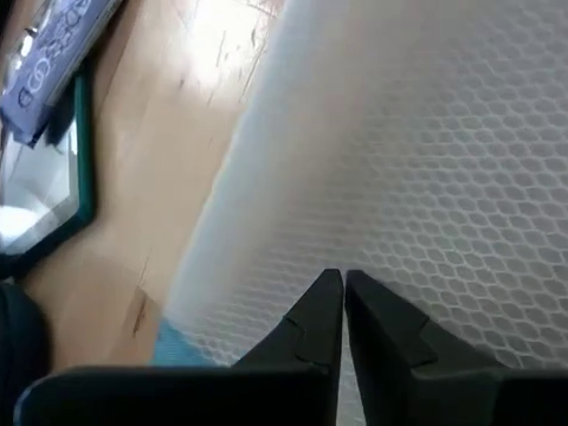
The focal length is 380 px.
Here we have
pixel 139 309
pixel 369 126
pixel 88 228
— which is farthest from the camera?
pixel 88 228

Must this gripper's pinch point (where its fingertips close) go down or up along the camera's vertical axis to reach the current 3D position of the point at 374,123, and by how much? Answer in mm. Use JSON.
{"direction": "up", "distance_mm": 46}

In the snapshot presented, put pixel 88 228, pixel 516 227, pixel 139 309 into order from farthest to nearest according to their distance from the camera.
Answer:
pixel 88 228 > pixel 139 309 > pixel 516 227

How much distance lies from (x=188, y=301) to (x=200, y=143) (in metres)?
0.06

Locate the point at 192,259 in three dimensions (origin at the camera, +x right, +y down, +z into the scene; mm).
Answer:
(-34, 18, 148)

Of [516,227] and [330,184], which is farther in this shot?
[330,184]

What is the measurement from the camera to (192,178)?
0.16 metres

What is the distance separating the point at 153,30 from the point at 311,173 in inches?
5.07

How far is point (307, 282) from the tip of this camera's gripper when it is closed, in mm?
12

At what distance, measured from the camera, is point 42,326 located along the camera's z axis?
215 millimetres

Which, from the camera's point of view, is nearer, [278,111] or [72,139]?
[278,111]

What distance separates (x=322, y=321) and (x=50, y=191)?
20.4 centimetres

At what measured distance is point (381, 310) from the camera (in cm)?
7.5

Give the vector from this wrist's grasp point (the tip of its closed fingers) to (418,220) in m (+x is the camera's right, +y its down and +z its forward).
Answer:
(0.017, -0.018, -0.012)

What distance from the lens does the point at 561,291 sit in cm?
7.6

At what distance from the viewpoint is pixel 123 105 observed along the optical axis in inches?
7.84

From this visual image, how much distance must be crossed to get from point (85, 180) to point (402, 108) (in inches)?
6.50

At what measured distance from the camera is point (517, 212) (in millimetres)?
83

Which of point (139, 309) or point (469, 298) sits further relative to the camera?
point (139, 309)

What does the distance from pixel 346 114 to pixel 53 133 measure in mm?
185

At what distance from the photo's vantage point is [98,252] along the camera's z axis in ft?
0.63

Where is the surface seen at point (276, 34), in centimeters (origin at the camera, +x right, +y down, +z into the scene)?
(-0.3, -6.4, 13.9)

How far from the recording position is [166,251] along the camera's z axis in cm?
15.9

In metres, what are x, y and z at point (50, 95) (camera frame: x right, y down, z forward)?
(-0.124, -0.063, 0.211)

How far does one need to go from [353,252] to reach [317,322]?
41 millimetres

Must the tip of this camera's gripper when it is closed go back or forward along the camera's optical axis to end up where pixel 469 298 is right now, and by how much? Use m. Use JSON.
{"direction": "back", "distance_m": 0.022}

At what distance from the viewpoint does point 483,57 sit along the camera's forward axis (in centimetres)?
9.3
